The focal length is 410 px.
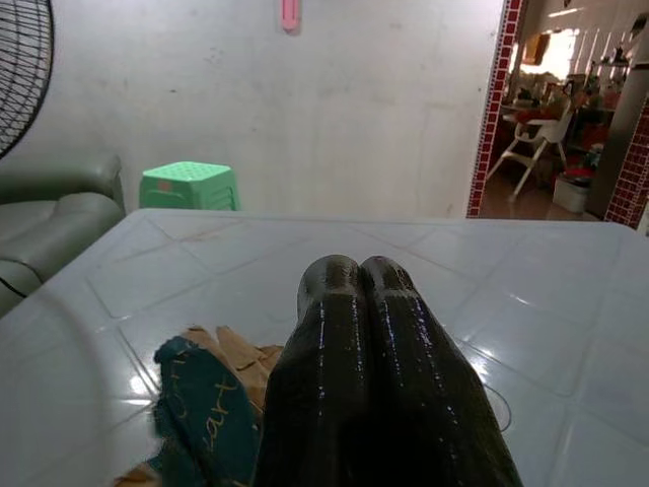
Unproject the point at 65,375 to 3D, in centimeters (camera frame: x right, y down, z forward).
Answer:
(-19.0, 9.5, 29.6)

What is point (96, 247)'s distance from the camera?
0.506 m

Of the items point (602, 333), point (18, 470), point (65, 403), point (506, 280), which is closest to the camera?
point (18, 470)

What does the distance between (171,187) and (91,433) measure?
117.8 cm

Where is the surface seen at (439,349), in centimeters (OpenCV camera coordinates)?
(1.8, 1.7, 6.5)

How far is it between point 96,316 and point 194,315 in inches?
3.35

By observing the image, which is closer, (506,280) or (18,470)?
(18,470)

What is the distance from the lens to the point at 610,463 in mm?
244

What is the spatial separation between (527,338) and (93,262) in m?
0.459

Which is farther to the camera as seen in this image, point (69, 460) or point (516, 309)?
point (516, 309)

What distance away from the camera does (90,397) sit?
0.278 m

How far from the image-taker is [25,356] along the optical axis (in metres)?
0.314

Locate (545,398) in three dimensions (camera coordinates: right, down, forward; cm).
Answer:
(15.3, 10.9, 29.1)

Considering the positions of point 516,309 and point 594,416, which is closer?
point 594,416

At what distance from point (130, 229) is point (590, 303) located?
56.7 centimetres

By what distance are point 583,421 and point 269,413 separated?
29.0cm

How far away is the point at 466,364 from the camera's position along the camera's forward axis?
0.068 meters

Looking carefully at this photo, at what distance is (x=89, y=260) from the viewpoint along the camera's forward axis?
0.472m

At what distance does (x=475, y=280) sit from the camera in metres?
0.464

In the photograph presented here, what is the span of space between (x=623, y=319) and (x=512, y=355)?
6.05 inches

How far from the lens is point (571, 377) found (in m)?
0.315

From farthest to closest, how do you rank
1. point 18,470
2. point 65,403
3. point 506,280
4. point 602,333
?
point 506,280 > point 602,333 > point 65,403 > point 18,470

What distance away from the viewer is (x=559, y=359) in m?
0.335
